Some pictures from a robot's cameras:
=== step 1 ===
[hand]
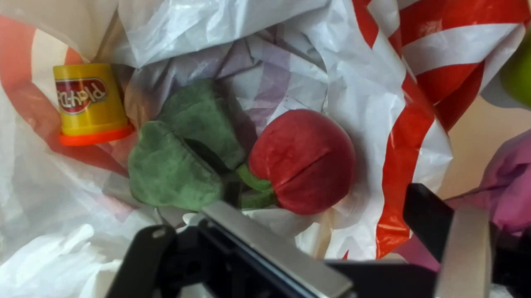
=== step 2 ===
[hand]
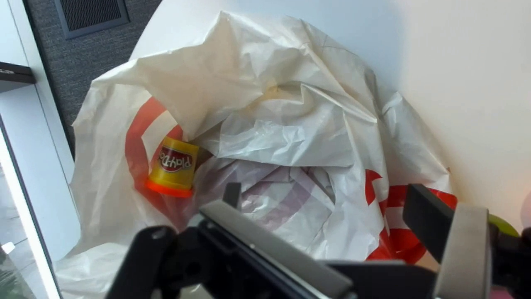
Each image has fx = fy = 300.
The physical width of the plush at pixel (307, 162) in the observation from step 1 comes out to 2.6in.
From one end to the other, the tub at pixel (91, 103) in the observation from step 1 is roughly 2.2in.
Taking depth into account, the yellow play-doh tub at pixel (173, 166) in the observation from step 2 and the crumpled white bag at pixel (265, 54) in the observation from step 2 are 5.8in apart.
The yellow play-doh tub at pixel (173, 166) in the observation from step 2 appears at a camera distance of 12.3in.
